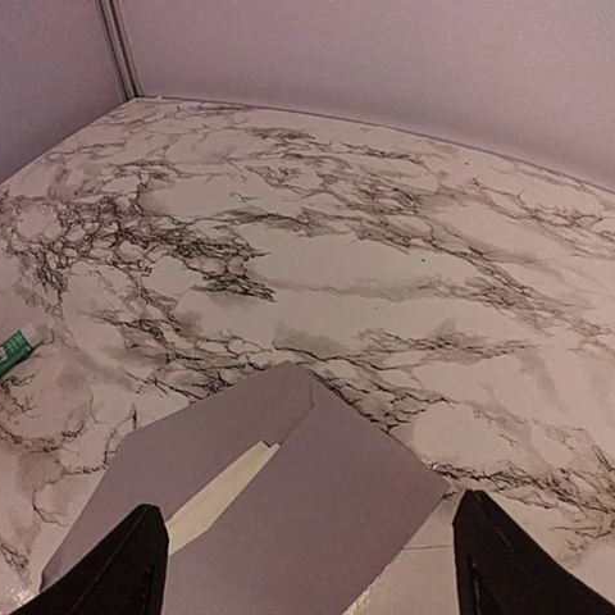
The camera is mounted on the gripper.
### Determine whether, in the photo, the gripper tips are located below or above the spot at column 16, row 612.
Above

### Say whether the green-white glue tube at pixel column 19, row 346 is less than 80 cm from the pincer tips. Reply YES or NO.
YES

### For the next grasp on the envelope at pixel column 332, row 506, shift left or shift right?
Right

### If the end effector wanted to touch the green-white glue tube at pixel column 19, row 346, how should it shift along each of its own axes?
Left 9.3 in, then down 3.4 in, then forward 8.4 in

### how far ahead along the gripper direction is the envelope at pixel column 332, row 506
3.7 in

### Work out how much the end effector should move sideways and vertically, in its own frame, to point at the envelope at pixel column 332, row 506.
Right 0.7 in, then down 4.5 in

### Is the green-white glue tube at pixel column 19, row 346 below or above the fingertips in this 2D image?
Above

